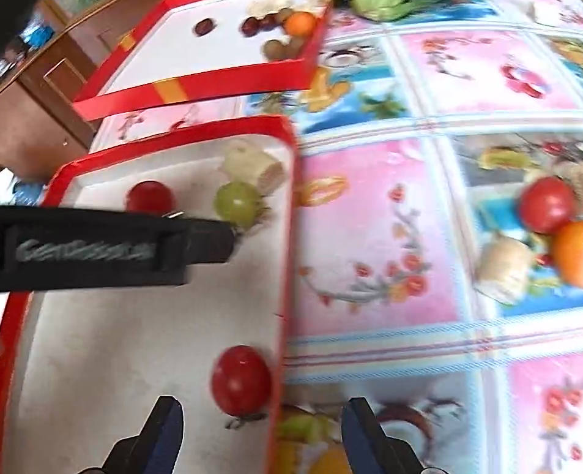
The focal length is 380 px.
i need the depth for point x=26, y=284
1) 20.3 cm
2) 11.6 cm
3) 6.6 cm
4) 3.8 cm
3

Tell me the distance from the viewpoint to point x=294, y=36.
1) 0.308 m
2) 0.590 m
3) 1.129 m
1

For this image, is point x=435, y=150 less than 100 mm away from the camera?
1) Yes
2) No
2

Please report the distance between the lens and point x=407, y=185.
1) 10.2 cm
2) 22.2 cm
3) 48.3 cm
2

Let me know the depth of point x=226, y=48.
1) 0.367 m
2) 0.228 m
1

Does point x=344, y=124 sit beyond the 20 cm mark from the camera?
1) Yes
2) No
1

